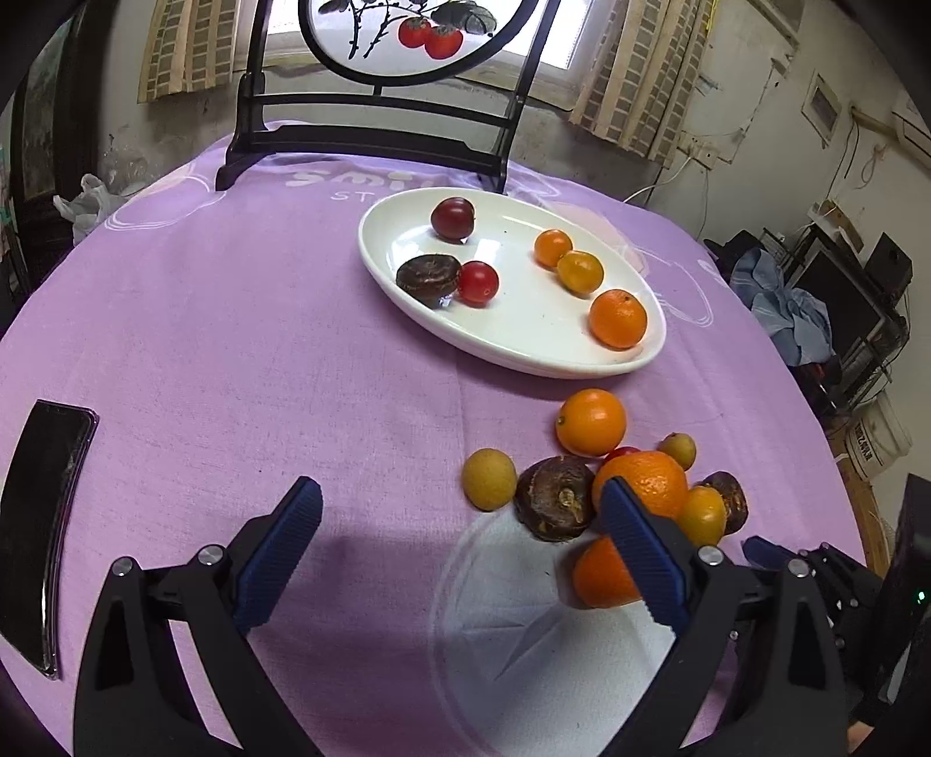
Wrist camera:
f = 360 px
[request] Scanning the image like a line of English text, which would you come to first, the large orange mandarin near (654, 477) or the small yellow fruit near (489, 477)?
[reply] the small yellow fruit
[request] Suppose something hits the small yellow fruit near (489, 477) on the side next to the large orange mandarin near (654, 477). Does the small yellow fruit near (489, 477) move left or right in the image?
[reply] left
